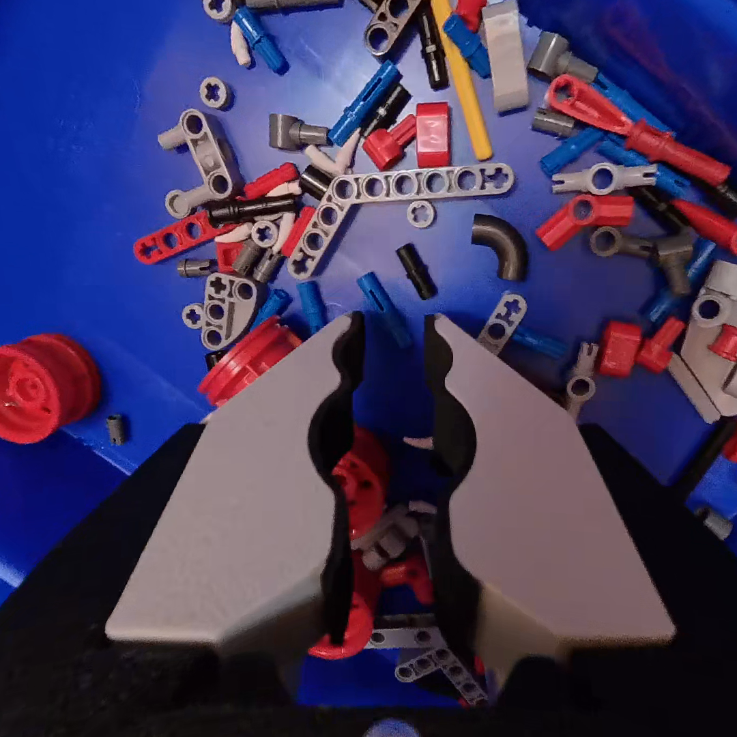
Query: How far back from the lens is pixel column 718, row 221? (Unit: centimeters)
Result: It's roughly 13.1 cm from the lens.
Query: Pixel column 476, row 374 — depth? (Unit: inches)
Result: I'd say 4.3 in.
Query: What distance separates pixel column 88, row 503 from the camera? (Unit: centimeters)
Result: About 18.0 cm from the camera.
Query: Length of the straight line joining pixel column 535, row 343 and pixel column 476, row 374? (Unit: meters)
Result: approx 0.050 m
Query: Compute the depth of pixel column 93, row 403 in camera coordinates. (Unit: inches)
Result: It's 7.3 in away.
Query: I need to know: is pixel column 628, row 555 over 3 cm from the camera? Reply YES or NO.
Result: YES
